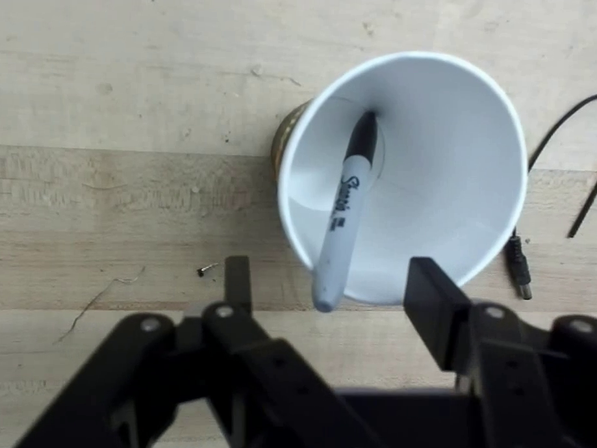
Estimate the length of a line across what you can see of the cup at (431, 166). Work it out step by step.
Actual size ≈ 8.7 cm
Edges: (279, 214), (523, 139)
Apparent size = √((523 - 279)² + (214 - 139)²) = 255 px
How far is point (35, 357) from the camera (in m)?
0.28
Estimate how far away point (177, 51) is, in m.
0.24
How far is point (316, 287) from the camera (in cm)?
15.5
